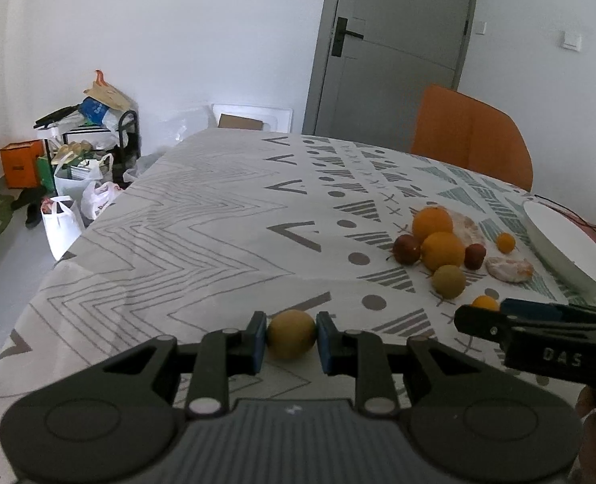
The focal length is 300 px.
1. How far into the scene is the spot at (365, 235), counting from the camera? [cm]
26.9 cm
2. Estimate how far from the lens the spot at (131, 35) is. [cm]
121.8 cm
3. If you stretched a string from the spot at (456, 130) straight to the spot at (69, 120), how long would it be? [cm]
193.0 cm
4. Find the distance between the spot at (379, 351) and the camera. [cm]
8.8 cm
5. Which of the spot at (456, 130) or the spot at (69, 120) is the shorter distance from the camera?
The spot at (456, 130)
